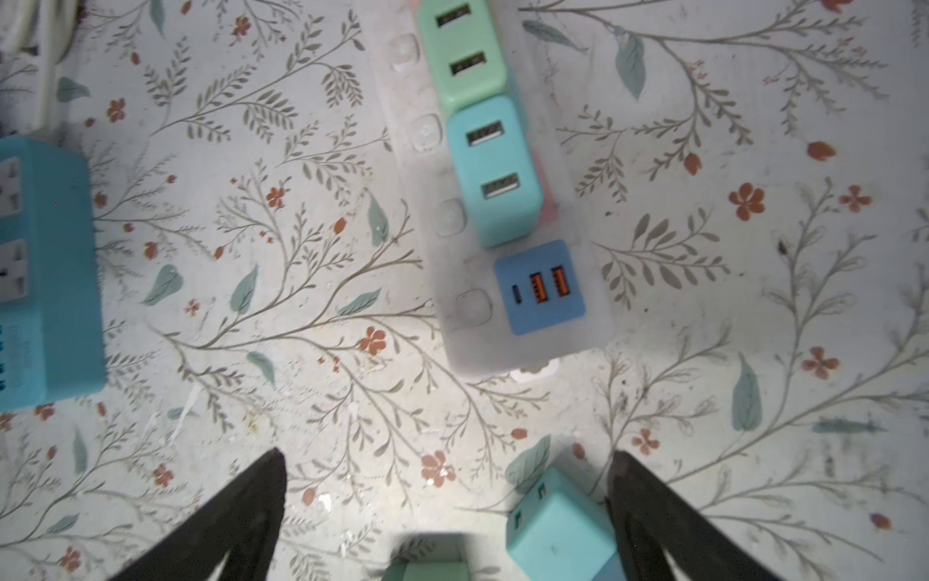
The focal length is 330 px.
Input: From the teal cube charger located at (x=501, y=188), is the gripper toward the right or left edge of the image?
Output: left
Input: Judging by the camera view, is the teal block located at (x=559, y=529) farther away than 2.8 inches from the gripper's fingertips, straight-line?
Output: yep
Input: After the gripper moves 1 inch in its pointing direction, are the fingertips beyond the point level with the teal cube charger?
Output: nope
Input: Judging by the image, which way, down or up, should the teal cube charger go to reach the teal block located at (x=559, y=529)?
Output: down
